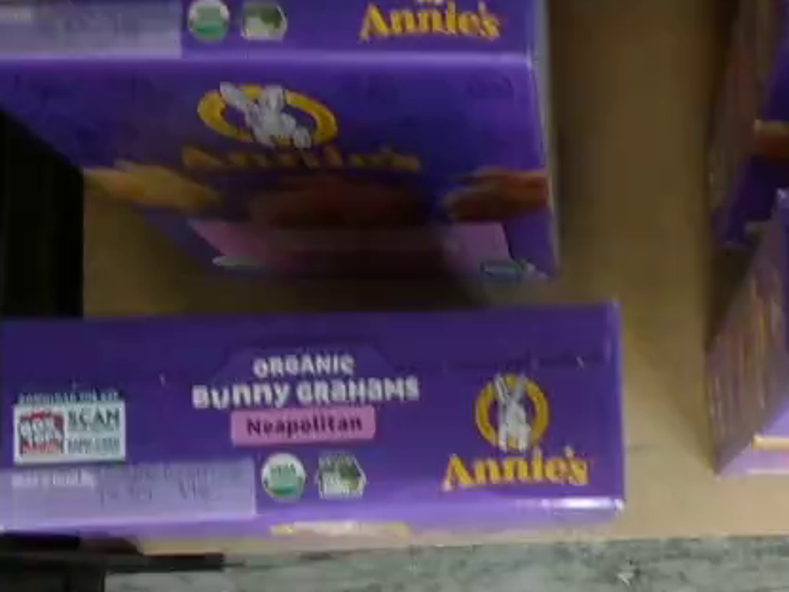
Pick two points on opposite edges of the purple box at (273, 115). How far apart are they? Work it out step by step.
Real size ≈ 13.5 cm
Edge pixels: (16, 115), (547, 115)
Size in the image = 547 - 16 = 531 px
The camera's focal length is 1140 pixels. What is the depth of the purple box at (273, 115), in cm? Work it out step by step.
Depth = focal length · real size / size in the image = 1140 · 13.5 / 531 = 29.0 cm
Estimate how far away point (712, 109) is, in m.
0.457
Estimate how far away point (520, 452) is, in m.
0.245
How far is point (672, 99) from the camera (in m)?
0.460
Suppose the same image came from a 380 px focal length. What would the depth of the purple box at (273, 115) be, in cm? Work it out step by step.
Depth = focal length · real size / size in the image = 380 · 13.5 / 531 = 9.7 cm
